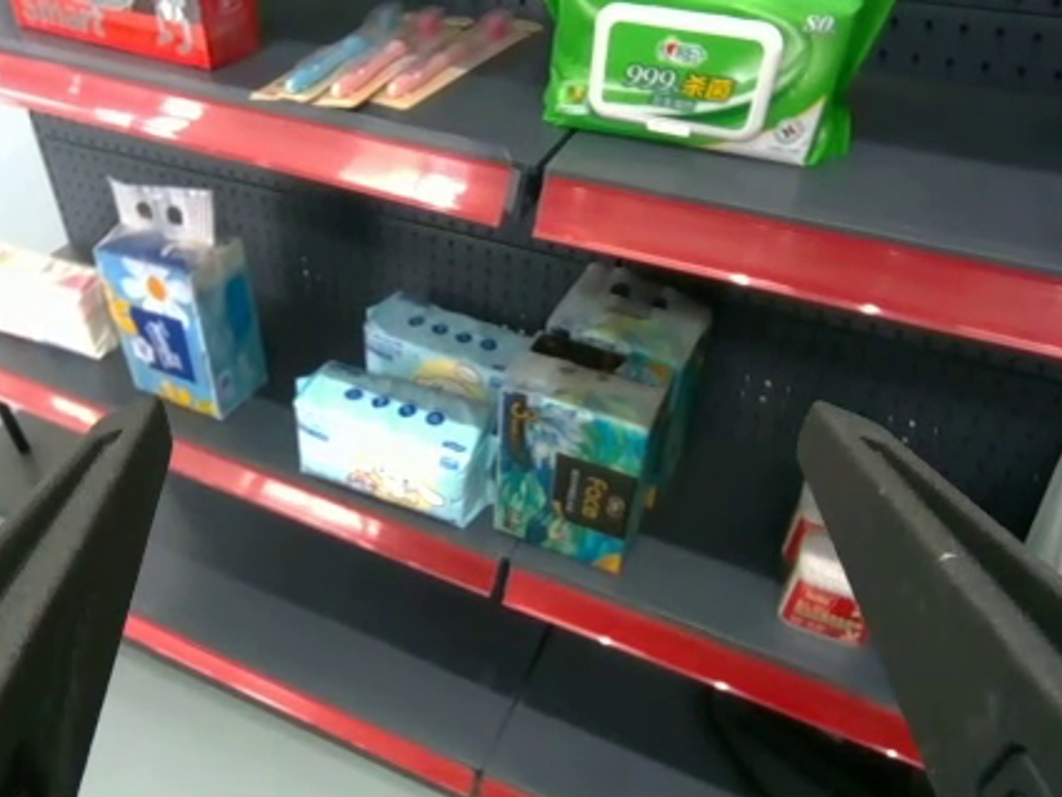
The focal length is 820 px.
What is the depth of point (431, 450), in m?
0.78
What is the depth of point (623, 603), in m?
0.77
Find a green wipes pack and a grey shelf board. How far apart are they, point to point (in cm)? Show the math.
Green wipes pack: at (698, 73), depth ≈ 51.4 cm
Grey shelf board: at (975, 173), depth ≈ 52.8 cm
Gap in the image plane ≈ 19.3 cm
Depth gap = 52.8 - 51.4 = 1.4 cm
Straight-line distance = sqrt(gap in the image plane^2 + depth gap^2) = sqrt(19.3^2 + 1.4^2) = 19.4 cm
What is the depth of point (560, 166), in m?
0.53
